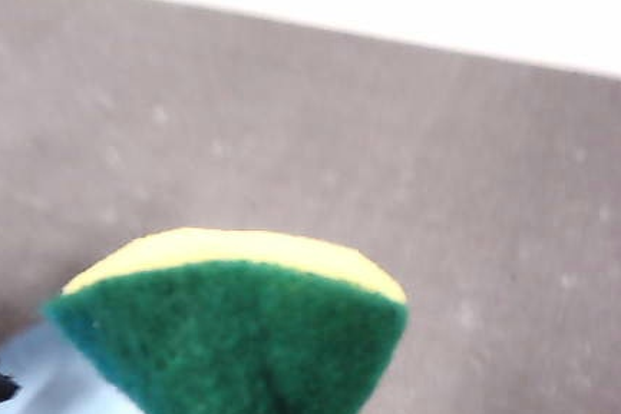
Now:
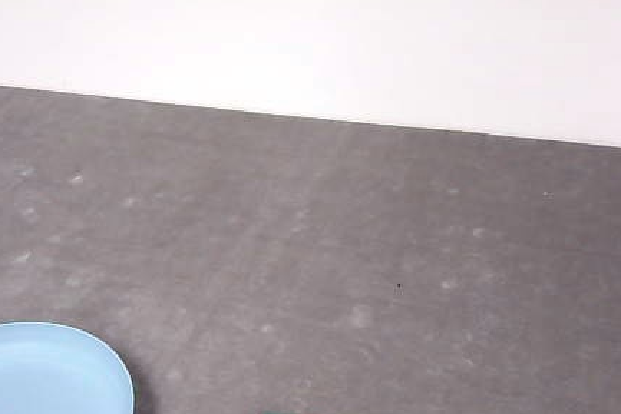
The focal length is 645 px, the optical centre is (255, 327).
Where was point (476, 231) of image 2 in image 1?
[603, 212]
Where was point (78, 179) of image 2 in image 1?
[160, 115]
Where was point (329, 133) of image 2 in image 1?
[438, 67]
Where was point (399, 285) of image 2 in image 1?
[512, 278]
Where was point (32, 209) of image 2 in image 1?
[113, 149]
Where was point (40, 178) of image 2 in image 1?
[121, 111]
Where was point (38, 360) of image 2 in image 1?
hidden
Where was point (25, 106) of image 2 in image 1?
[98, 11]
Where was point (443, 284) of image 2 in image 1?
[563, 279]
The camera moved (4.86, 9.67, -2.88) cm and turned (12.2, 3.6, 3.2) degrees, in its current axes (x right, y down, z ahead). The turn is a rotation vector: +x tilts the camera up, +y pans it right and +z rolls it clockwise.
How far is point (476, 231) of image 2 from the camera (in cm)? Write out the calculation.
Match in image 1: (603, 212)
Lens distortion: small
Without the rotation = (603, 212) rotated by (-12.2, -3.6, -3.2) degrees = (544, 335)
Shift in y = 335 - 231 = 104 px
Pixels from centre = 335 - 327 = 8 px
Depth = (focal length * move down - pixels from centre * move ahead) / shift = (645 * 9.67 - 8 * (-2.88)) / 104 = (6237.15 - (-23.04)) / 104 = 6260.19 / 104 = 60.2 cm
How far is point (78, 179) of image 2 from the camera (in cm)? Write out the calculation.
Match in image 1: (160, 115)
Lens distortion: small
Without the rotation = (160, 115) rotated by (-12.2, -3.6, -3.2) degrees = (116, 264)
Shift in y = 264 - 179 = 85 px
Pixels from centre = 264 - 327 = -63 px
Depth = (focal length * move down - pixels from centre * move ahead) / shift = (645 * 9.67 - (-63) * (-2.88)) / 85 = (6237.15 - 181.44) / 85 = 6055.71 / 85 = 71.2 cm
